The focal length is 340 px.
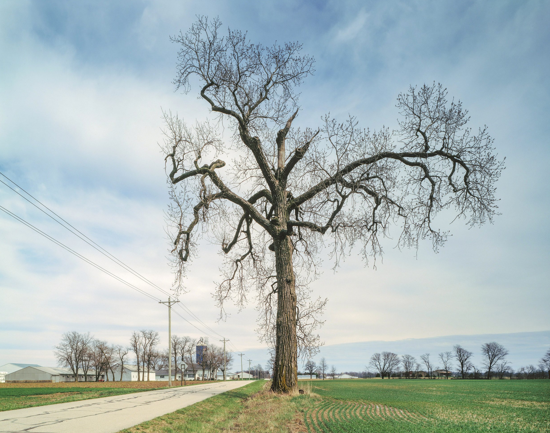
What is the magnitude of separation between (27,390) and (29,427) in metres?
25.2

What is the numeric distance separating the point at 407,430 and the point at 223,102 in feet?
36.2

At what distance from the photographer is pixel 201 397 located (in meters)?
14.9

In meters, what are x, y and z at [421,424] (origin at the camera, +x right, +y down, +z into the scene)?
(2.56, 3.62, 5.88)

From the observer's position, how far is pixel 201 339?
6853 centimetres

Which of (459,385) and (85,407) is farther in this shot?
(459,385)

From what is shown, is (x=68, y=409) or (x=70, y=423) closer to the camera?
(x=70, y=423)

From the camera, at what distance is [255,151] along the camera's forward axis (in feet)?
40.6

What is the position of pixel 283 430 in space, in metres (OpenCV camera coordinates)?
(0.15, 3.72, 5.87)

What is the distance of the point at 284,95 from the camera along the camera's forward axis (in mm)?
12888

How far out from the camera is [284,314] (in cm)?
1113

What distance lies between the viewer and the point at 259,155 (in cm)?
1241

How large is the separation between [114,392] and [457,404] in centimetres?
1693

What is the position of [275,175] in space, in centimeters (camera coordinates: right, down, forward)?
(3, -156, 1290)

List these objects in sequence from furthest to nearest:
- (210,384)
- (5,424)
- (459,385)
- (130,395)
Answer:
(210,384), (459,385), (130,395), (5,424)

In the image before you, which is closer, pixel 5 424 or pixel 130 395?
pixel 5 424

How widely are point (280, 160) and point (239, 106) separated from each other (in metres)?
2.55

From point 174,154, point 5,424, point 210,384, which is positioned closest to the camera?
point 5,424

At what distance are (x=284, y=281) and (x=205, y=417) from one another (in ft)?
14.9

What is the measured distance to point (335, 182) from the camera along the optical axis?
415 inches

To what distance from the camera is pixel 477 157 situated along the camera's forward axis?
9953mm

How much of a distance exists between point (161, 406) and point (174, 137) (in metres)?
9.02

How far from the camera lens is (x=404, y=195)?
1072cm
